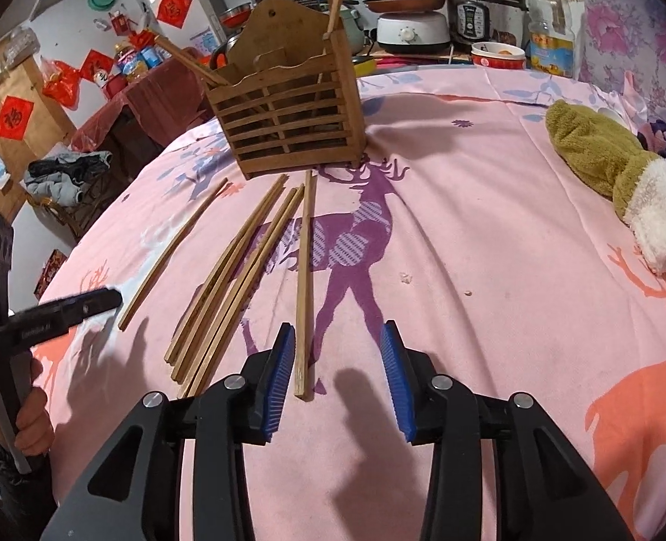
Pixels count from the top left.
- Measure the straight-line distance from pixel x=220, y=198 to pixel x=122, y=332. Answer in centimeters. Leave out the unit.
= 18.2
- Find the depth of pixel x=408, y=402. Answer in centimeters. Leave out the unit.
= 7.2
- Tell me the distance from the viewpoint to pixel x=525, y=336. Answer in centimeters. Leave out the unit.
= 11.9
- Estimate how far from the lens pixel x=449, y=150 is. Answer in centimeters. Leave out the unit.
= 23.6
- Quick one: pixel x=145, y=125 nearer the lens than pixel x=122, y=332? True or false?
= false
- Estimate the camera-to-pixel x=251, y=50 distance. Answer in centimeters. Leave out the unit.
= 22.9
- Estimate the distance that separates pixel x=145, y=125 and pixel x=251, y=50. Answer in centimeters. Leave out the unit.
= 157.7
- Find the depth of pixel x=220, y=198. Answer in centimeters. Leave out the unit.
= 29.3
